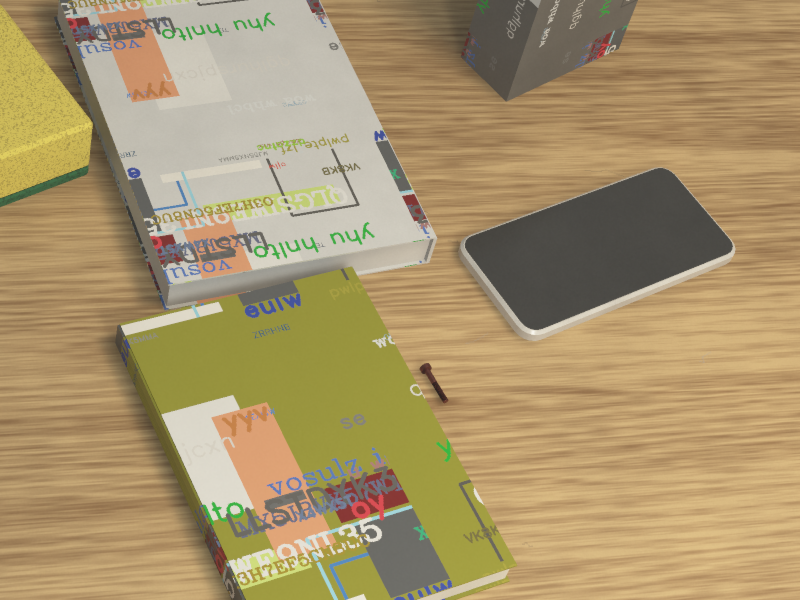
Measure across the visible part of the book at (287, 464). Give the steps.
Real size ≈ 12.6 cm
Edge pixels: (190, 508), (426, 402)
Apparent size = √((426 − 190)² + (508 − 402)²) = 259 px
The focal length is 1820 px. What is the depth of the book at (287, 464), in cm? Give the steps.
Depth = focal length × real size ÷ apparent size = 1820 × 12.6 ÷ 259 = 88.5 cm
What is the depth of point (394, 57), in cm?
103.3
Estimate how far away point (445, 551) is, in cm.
81.7
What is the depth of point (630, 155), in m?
1.021
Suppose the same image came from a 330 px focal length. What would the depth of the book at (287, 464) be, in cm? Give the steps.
Depth = focal length × real size ÷ apparent size = 330 × 12.6 ÷ 259 = 16.1 cm
